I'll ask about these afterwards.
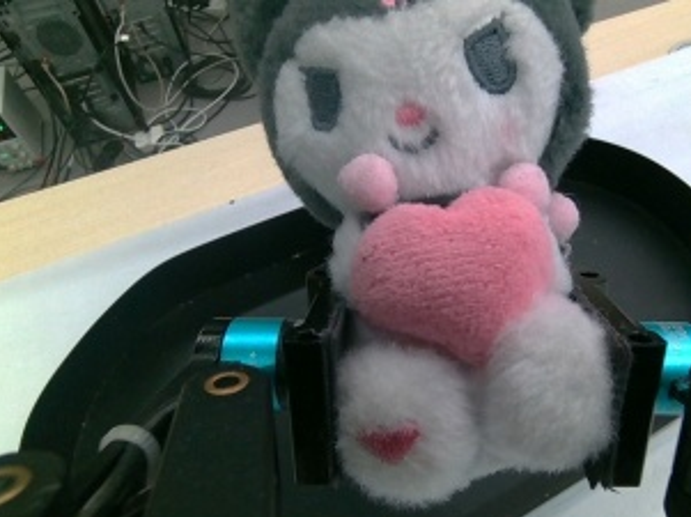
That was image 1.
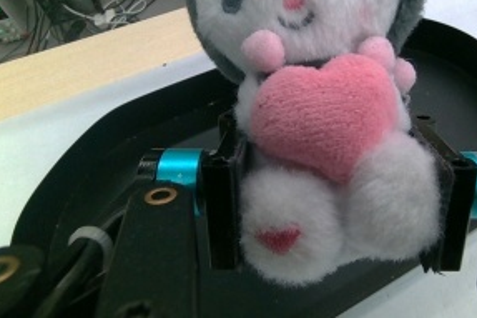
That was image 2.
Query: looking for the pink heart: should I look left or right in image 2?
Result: right
